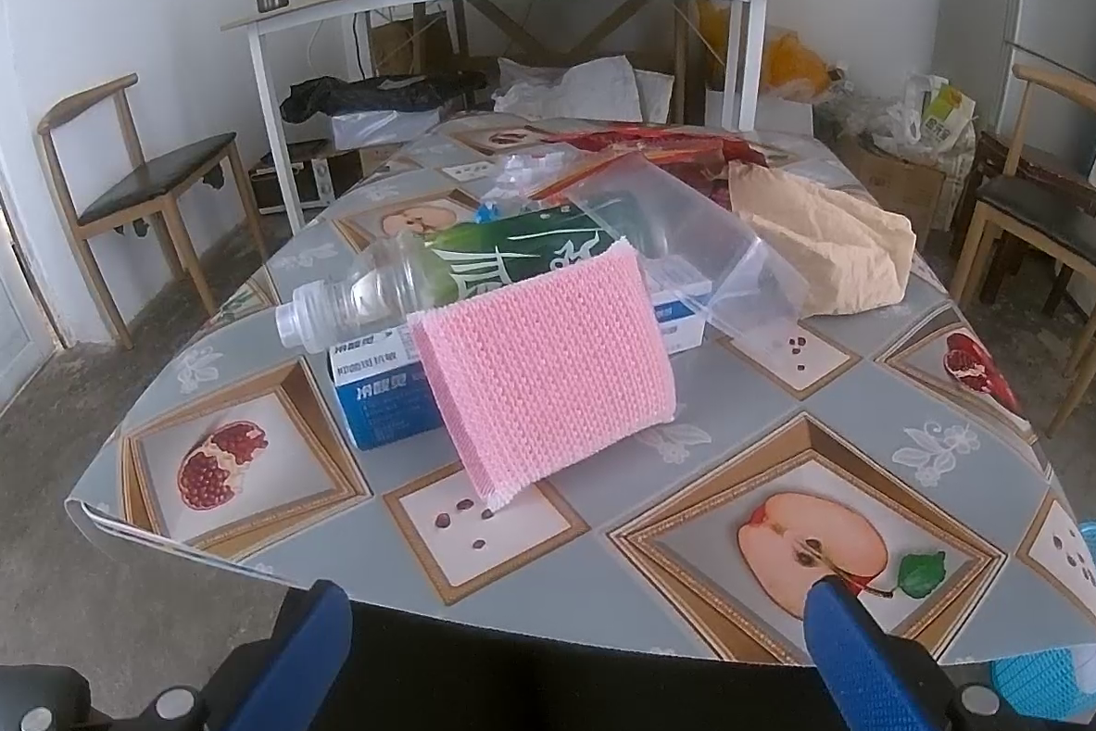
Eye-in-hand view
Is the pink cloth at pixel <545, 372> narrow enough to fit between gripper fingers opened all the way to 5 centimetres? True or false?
False.
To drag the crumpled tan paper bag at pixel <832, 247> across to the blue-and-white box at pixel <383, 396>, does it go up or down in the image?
Down.
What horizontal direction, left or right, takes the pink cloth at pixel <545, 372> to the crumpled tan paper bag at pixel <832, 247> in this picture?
Right.
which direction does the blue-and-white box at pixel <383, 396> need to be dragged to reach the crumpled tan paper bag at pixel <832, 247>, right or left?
Right.
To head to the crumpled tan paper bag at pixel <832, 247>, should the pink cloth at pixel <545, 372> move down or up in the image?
Up.
